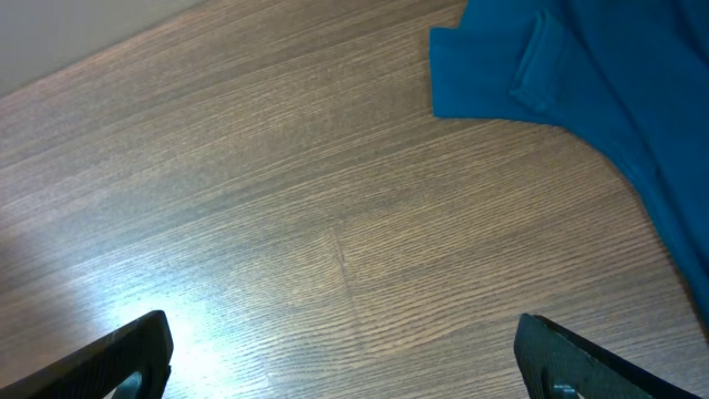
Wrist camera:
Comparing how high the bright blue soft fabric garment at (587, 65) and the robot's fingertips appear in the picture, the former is higher.
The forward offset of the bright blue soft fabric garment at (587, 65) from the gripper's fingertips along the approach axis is 8.6 in.
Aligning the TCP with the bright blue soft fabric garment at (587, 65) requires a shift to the right.
